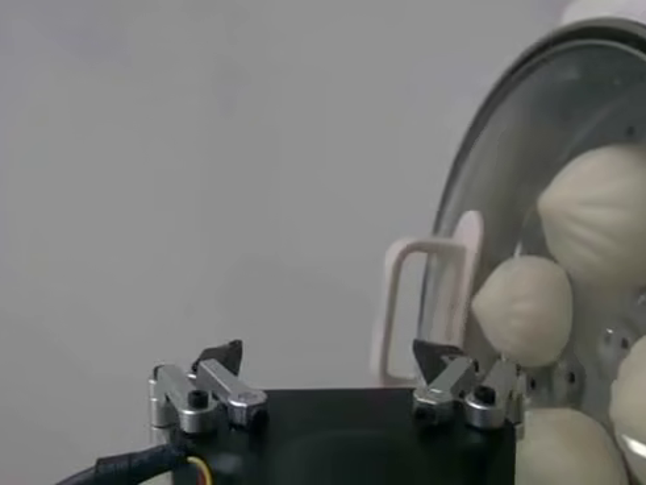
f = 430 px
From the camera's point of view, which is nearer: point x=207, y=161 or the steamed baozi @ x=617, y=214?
steamed baozi @ x=617, y=214
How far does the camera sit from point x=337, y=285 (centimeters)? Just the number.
57.9
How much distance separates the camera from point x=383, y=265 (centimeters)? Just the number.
57.9
